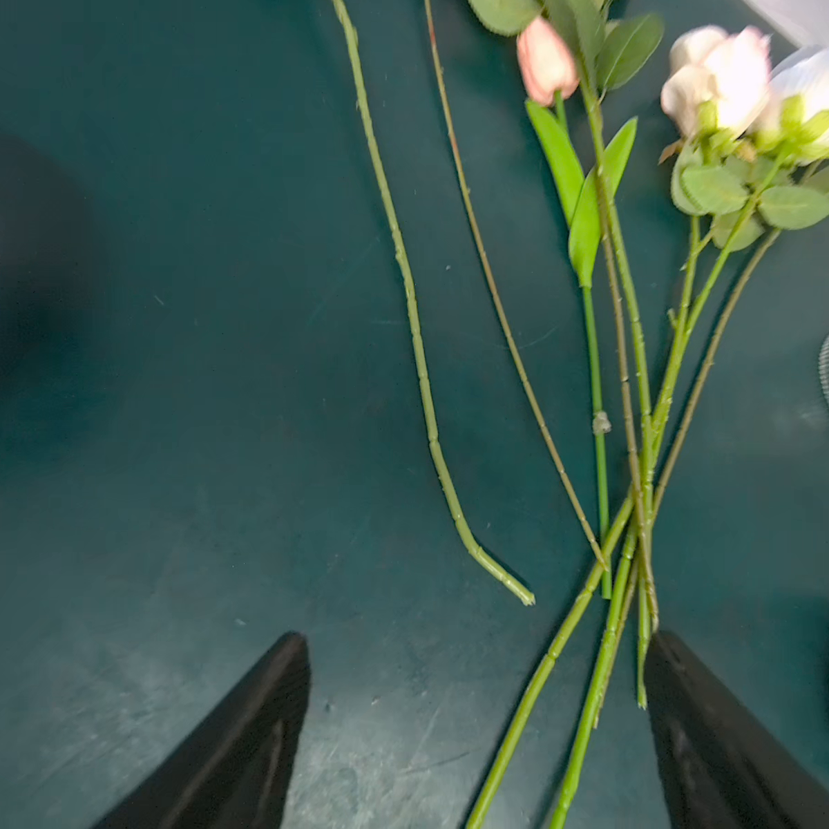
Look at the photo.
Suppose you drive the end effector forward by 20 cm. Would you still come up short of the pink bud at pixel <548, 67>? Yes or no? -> Yes.
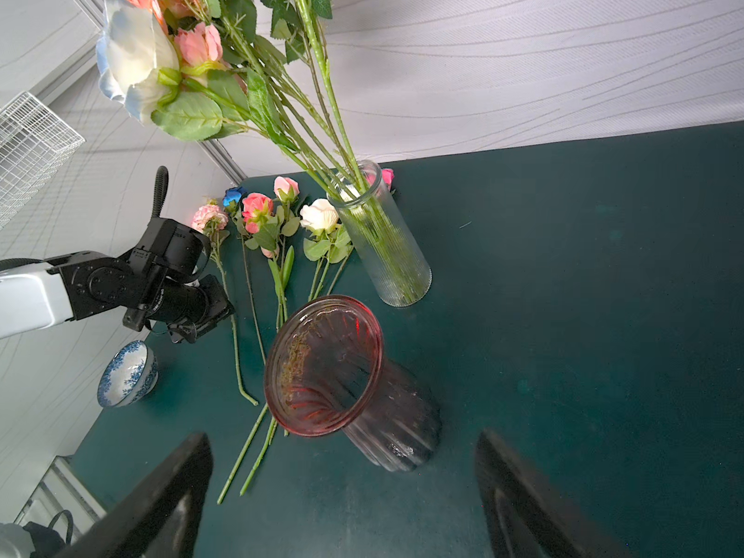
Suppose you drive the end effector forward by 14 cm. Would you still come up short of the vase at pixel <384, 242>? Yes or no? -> Yes.
